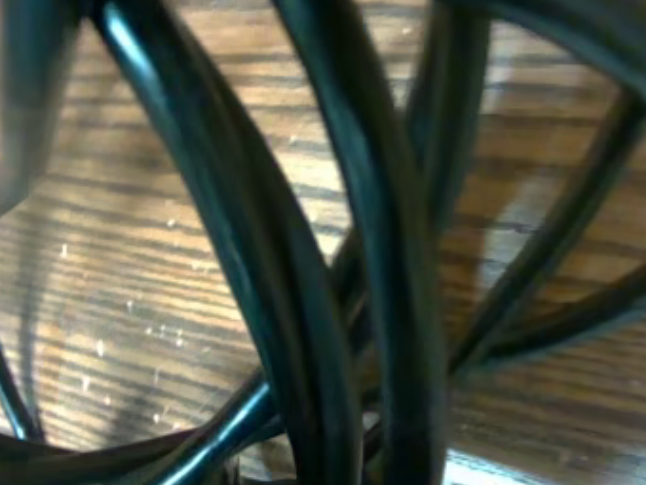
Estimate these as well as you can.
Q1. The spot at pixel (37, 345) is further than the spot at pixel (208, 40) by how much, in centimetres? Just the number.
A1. 3.2

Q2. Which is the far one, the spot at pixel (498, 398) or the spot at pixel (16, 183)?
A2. spot at pixel (16, 183)

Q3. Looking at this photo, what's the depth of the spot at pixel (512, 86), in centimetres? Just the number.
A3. 9.0

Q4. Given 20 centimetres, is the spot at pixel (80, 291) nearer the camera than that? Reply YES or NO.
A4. YES

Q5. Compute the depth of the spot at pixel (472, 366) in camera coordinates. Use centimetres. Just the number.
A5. 9.8

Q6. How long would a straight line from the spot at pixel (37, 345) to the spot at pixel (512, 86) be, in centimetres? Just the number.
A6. 11.7

